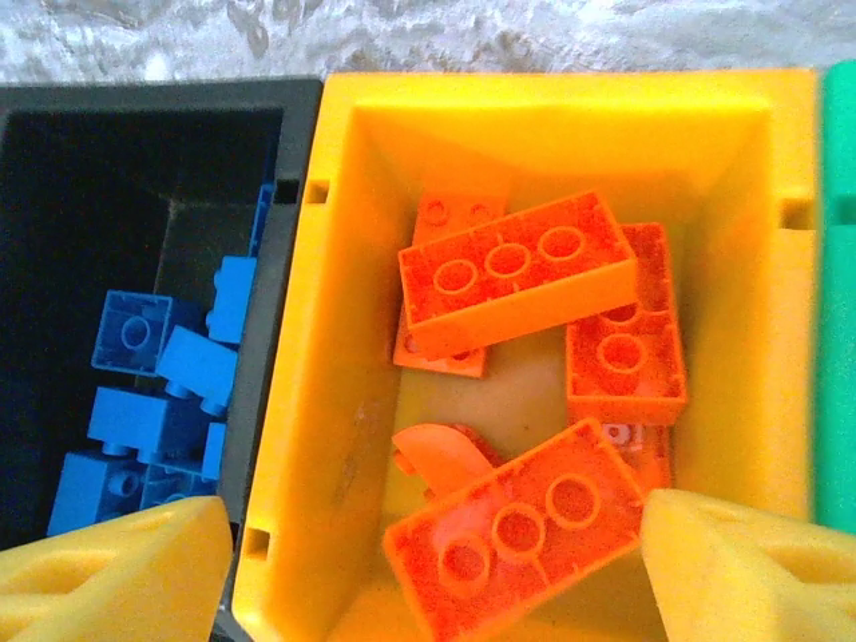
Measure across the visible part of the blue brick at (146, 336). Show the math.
Actual size ≈ 3.2 cm
Edges: (140, 375), (154, 295)
Size in pixels = sqrt((154 - 140)^2 + (375 - 295)^2) = 81 px
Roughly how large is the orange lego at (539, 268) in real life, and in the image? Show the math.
Actual size ≈ 6.3 cm
Edges: (405, 309), (627, 242)
Size in pixels = sqrt((627 - 405)^2 + (309 - 242)^2) = 232 px
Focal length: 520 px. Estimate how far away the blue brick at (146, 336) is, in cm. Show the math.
Distance = focal length * actual size / size in pixels = 520 * 3.2 / 81 = 20.5 cm
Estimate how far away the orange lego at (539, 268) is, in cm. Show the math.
Distance = focal length * actual size / size in pixels = 520 * 6.3 / 232 = 14.1 cm
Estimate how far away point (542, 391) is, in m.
0.19
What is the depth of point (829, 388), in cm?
10.3
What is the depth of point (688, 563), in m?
0.08
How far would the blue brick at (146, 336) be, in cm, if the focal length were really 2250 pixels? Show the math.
Distance = focal length * actual size / size in pixels = 2250 * 3.2 / 81 = 88.9 cm
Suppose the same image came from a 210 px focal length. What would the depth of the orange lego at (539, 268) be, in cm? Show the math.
Distance = focal length * actual size / size in pixels = 210 * 6.3 / 232 = 5.7 cm
